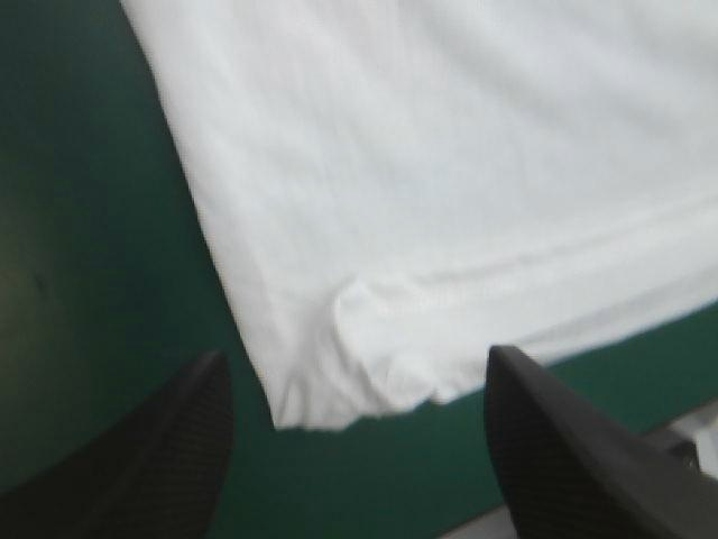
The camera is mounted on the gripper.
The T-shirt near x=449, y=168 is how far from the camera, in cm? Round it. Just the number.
23
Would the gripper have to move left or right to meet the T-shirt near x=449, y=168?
right
